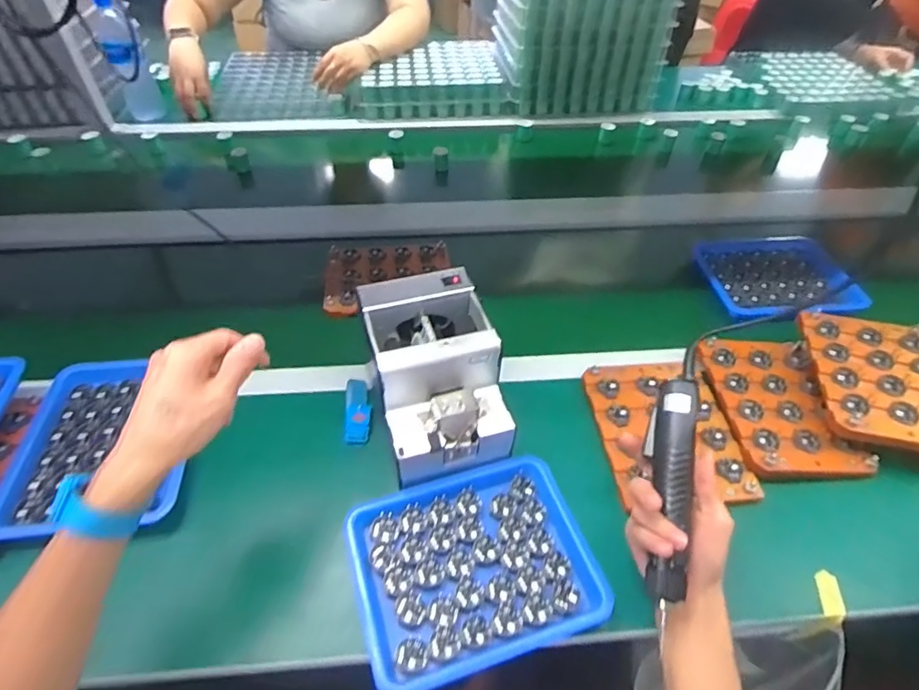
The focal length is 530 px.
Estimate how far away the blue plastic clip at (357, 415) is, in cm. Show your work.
Opposite edges: (359, 379), (356, 444)
Real size ≈ 7.6 cm
Size in the image = √((359 − 356)² + (444 − 379)²) = 65 px
Distance from the camera = focal length × real size ÷ size in the image = 530 × 7.6 ÷ 65 = 62.0 cm
